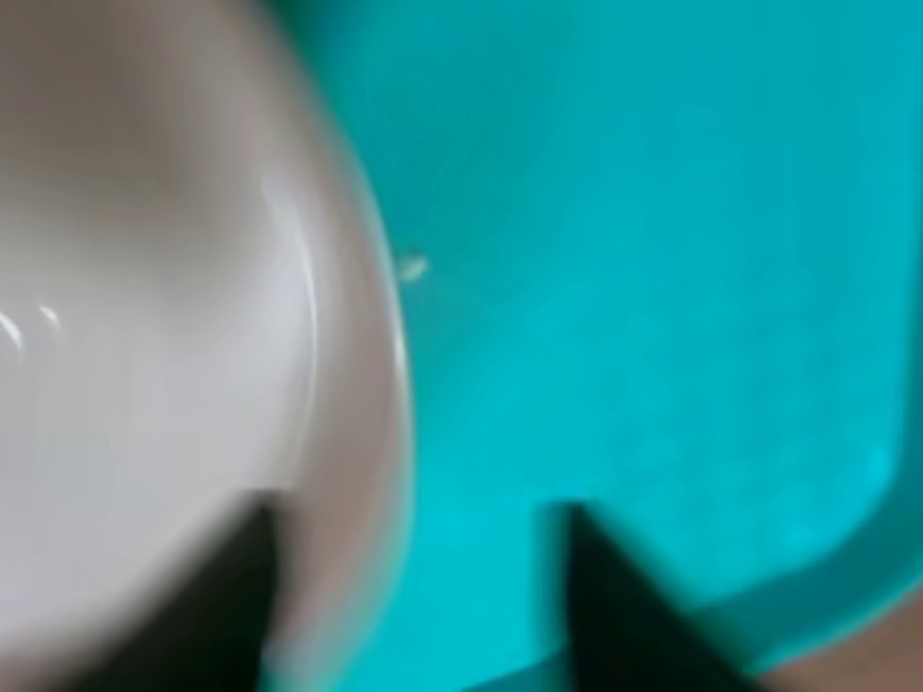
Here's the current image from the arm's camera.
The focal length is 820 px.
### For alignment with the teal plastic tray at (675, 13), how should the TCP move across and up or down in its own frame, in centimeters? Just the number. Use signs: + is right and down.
(+4.4, -4.6)

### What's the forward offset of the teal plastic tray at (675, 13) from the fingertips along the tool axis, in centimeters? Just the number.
7.3

